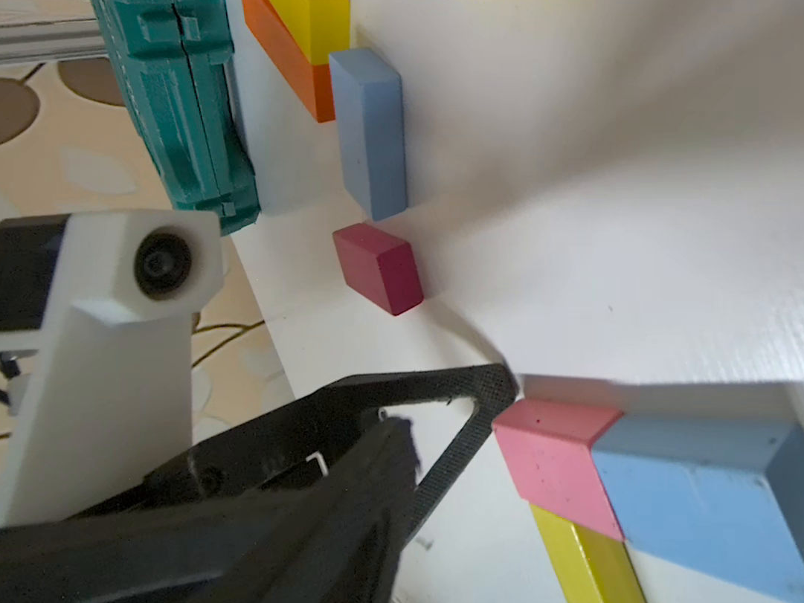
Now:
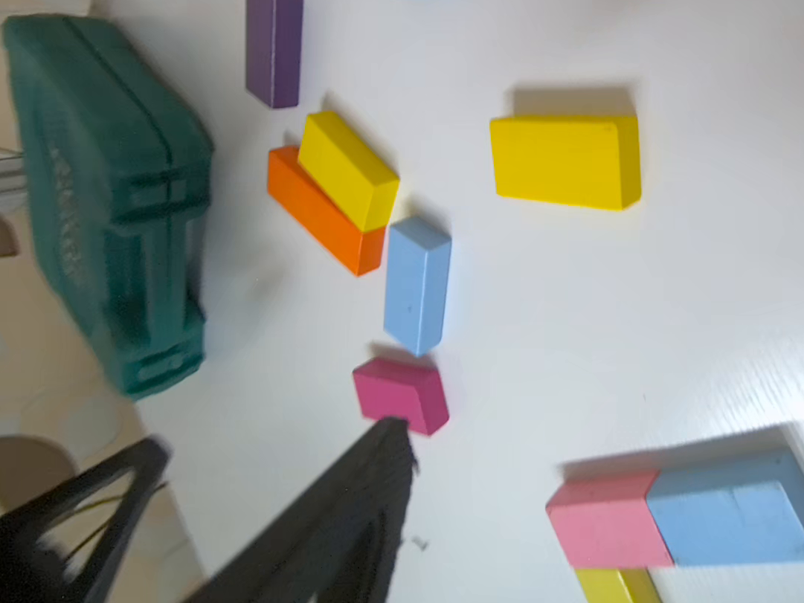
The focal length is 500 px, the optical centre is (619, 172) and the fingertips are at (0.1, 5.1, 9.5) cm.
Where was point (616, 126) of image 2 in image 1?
out of view
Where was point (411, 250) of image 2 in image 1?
[350, 86]
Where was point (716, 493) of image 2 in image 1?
[675, 466]
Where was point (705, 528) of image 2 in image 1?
[665, 510]
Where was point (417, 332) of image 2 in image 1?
[367, 191]
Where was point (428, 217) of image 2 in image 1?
[375, 46]
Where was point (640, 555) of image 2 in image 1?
[592, 516]
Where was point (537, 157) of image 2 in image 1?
out of view
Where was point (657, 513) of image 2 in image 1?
[603, 471]
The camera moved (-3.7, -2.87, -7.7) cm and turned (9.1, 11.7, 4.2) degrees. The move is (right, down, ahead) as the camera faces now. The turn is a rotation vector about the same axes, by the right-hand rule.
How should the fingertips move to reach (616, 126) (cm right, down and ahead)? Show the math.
In image 1: out of view, so can't triangulate
Depth ≈ 17.1 cm
Right of the camera ≈ -0.1 cm
Down from the camera ≈ -1.4 cm
From the fingertips = (right, down, depth) − fingertips = (-0.1, -1.4, 17.1) − (0.1, 5.1, 9.5) = (-0.2, -6.5, 7.6) cm
Between the fingers? no
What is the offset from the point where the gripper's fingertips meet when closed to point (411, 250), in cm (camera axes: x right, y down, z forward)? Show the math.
In image 1: (350, 86)
Lens distortion: small
Corrected for the turn = (350, 86) rotated by (-9.1, -11.7, -4.2) degrees = (201, 186)
Disparity in x = 201 − 411 = -210 px
Pixels from centre = 201 − 619 = -418 px
Depth = (focal length × move right − pixels from centre × move ahead) ÷ disparity = (500 × (-3.7) − (-418) × (-7.7)) ÷ (-210) = (-1850 − 3218.6) ÷ (-210) = -5068.6 ÷ (-210) = 24.1 cm
Right of the camera ≈ -10.0 cm
Down from the camera ≈ 3.6 cm
From the fingertips = (right, down, depth) − fingertips = (-10.0, 3.6, 24.1) − (0.1, 5.1, 9.5) = (-10.1, -1.5, 14.6) cm
Between the fingers? no
